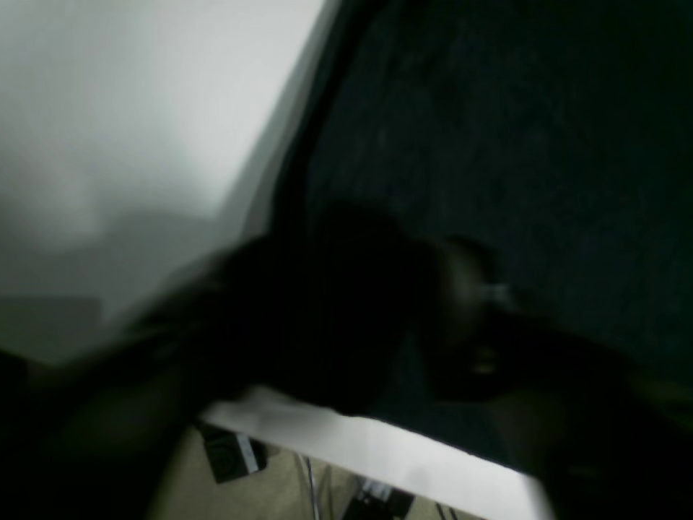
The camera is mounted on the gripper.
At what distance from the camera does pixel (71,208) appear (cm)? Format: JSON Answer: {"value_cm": 11}
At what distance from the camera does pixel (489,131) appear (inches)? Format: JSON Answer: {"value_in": 5}
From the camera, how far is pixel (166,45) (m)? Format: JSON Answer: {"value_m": 0.12}
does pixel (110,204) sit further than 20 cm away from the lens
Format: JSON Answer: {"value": false}
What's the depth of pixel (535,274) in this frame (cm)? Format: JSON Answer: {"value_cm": 12}
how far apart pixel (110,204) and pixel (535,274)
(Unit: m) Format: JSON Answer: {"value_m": 0.13}
